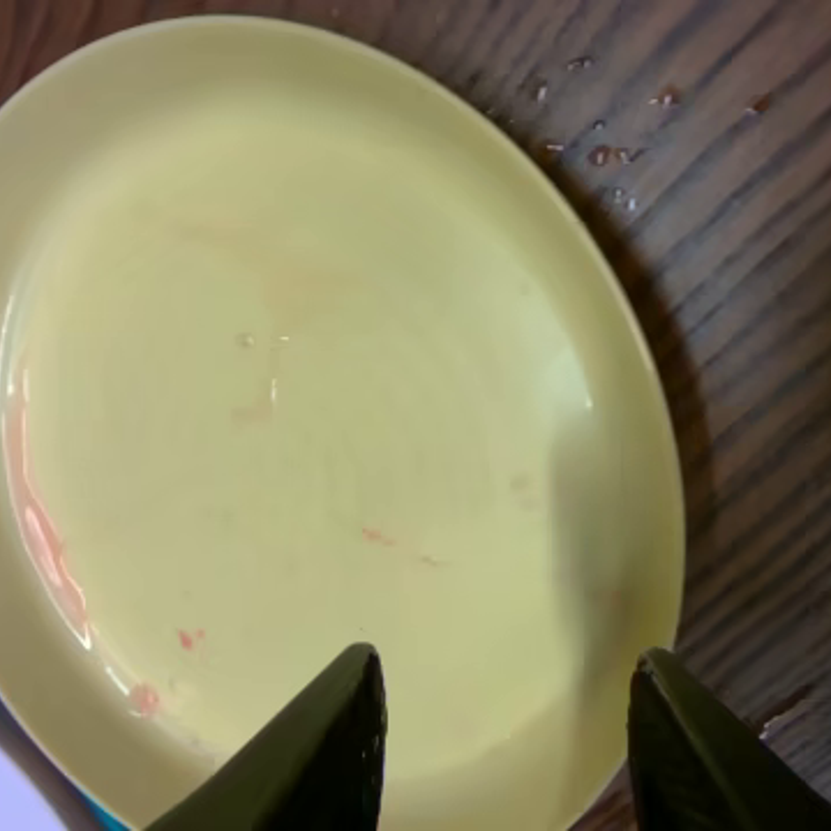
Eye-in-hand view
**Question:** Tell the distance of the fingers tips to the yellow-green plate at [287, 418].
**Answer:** Around 9.4 cm, I'd say.

